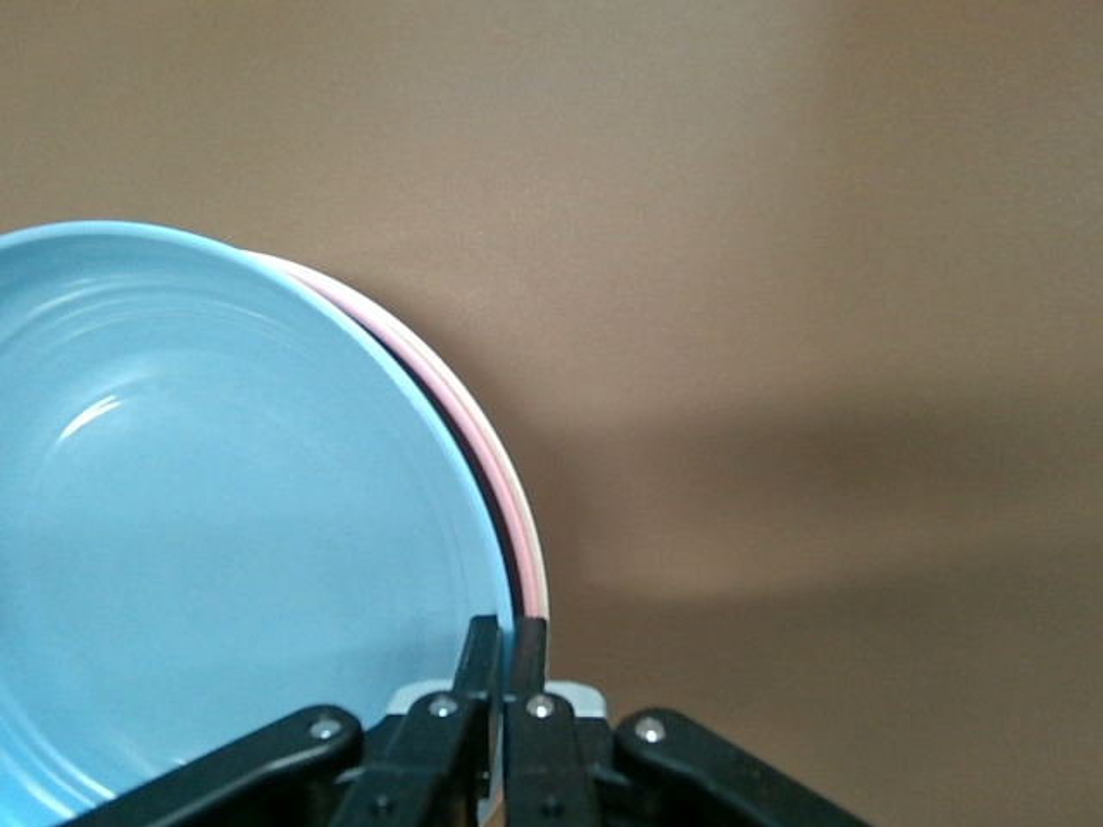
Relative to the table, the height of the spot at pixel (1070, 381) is zero inches.
